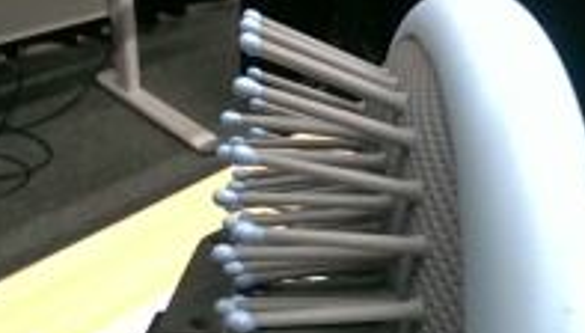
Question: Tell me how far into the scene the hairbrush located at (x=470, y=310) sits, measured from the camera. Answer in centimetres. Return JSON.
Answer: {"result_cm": 6.2}

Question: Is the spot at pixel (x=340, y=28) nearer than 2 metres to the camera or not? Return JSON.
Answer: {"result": true}

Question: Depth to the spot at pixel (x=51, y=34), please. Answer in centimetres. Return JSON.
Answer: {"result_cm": 205.9}

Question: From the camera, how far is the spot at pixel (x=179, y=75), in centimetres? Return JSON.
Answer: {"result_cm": 203.8}

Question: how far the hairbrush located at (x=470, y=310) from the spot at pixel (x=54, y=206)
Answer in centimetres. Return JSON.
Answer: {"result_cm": 153.4}

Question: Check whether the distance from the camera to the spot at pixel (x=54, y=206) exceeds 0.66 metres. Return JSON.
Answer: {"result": true}

